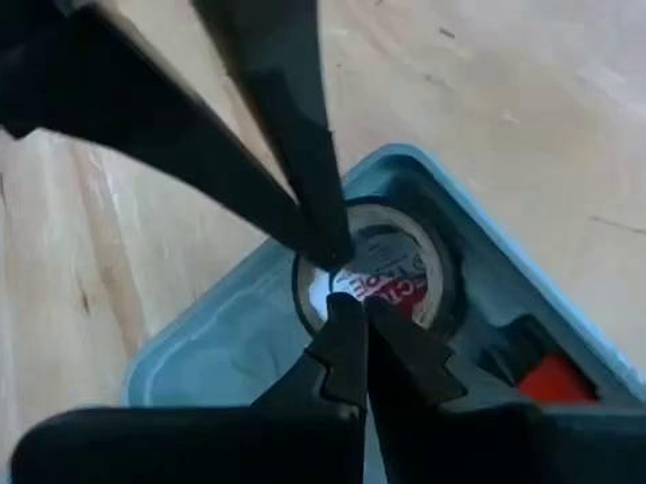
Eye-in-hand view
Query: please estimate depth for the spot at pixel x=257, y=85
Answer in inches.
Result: Approx. 3.0 inches.
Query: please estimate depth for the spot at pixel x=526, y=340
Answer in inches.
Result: Approx. 3.8 inches.
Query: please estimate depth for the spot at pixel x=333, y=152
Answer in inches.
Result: Approx. 3.5 inches.
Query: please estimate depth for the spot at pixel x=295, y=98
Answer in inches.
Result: Approx. 3.1 inches.
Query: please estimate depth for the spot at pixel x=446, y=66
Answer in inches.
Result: Approx. 5.8 inches.
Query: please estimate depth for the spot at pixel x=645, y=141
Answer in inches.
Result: Approx. 4.4 inches.
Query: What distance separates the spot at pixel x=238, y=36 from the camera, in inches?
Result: Approx. 2.7 inches.
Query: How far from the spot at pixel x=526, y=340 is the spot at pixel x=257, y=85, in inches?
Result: Approx. 3.1 inches.
